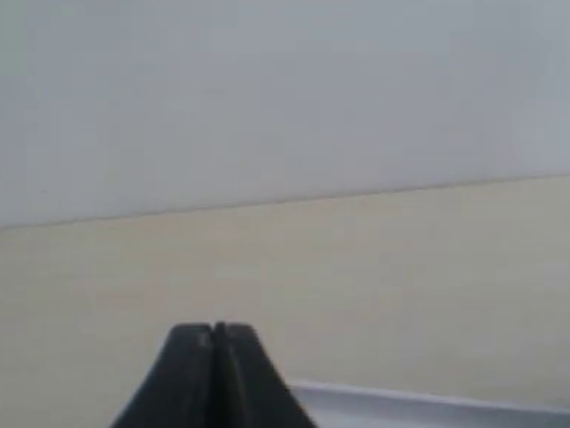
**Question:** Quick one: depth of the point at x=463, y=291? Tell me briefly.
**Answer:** Depth: 0.599 meters.

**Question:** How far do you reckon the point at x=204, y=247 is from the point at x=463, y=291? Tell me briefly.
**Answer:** Close to 0.220 meters.

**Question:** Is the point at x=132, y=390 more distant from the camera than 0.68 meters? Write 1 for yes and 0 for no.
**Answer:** 0

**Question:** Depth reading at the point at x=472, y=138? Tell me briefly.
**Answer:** Roughly 0.753 meters.

